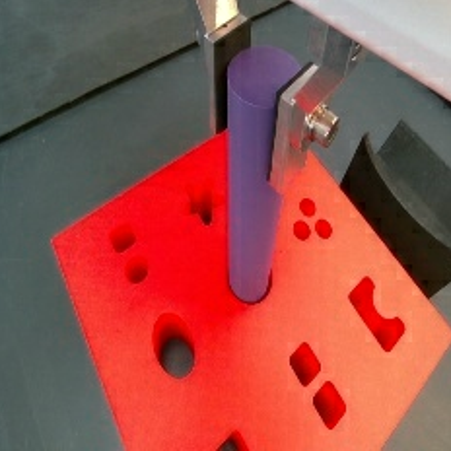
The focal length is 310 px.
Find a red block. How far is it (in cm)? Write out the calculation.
Position in the image: (343, 343)
Endpoints: (112, 407), (379, 240)
Span in pixels = sqrt((379 - 112)**2 + (407 - 240)**2) = 315 px
Real span ~ 22.8 cm
Distance from the camera = focal length * real span / span in pixels = 310 * 22.8 / 315 = 22.4 cm
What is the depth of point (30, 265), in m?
0.279
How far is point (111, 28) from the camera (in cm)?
37.3
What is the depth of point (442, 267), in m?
0.268
